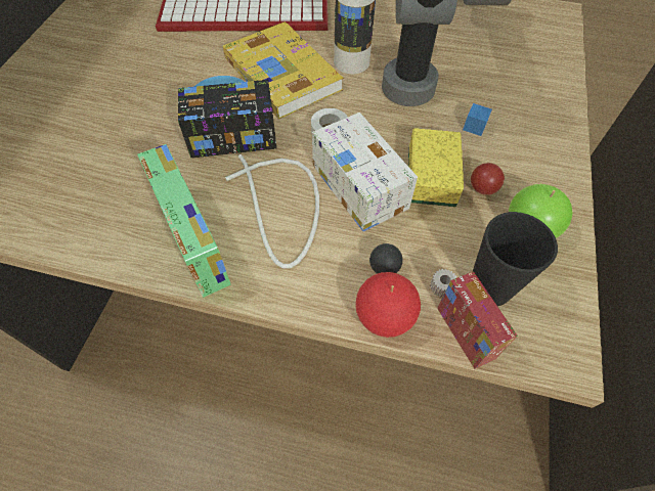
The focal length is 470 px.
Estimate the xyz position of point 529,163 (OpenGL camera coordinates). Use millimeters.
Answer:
(289, 118, -677)

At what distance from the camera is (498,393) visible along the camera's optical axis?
3.680 feet

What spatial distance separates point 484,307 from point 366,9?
468mm

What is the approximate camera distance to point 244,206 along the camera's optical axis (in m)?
0.632

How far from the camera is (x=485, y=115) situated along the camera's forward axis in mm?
687

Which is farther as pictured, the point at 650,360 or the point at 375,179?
the point at 650,360

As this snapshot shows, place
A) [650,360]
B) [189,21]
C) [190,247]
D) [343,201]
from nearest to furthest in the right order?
1. [190,247]
2. [343,201]
3. [650,360]
4. [189,21]

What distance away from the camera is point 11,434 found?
1.065 m

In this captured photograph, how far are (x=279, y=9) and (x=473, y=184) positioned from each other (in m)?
0.491

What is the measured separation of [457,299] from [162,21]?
2.295 ft

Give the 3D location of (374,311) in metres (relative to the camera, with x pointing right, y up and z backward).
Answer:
(0.048, -0.069, -0.492)

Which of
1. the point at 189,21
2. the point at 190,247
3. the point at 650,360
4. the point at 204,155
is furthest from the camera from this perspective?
the point at 189,21

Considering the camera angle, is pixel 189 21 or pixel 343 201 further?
pixel 189 21

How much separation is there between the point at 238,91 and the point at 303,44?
0.652ft

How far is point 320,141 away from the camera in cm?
60.5

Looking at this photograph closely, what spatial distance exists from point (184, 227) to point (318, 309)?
17.7 centimetres

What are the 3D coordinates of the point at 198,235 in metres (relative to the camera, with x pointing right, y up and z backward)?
(-0.138, 0.010, -0.503)

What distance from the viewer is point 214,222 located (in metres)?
0.618

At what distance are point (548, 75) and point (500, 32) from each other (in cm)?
12.8

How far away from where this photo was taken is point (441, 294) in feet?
1.822

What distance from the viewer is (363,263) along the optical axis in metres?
0.587

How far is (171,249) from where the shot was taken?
596 millimetres

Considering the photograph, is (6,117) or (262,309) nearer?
(262,309)
